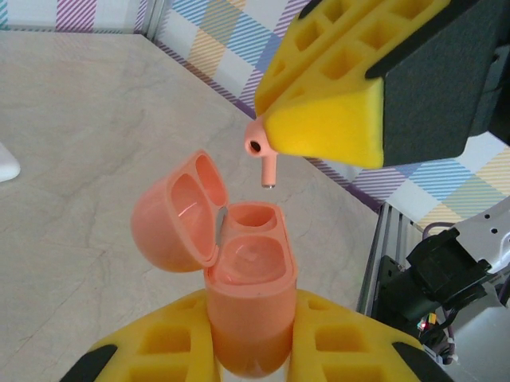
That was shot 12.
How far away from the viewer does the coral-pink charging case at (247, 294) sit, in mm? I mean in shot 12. Approximately 60 mm
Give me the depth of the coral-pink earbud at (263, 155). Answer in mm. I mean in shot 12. Approximately 110 mm
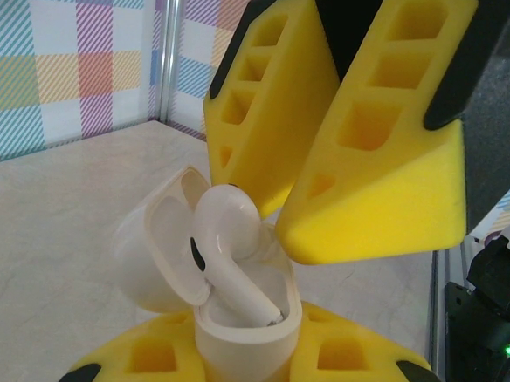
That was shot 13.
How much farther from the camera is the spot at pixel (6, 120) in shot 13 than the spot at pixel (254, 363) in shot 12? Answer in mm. 510 mm
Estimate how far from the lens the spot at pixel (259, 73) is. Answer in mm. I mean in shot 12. Approximately 753 mm
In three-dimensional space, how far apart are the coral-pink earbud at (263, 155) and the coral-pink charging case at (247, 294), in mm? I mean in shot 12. Approximately 59 mm
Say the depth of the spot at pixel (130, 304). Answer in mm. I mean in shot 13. Approximately 385 mm
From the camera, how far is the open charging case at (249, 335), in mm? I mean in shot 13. Approximately 57 mm
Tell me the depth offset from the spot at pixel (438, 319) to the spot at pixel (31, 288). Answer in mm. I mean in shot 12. Approximately -221 mm
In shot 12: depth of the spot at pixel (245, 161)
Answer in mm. Approximately 575 mm
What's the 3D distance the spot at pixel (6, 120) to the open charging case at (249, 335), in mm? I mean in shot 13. Approximately 693 mm
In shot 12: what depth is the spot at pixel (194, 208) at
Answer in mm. Approximately 79 mm
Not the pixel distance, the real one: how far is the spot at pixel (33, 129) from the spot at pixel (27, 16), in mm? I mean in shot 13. Approximately 193 mm
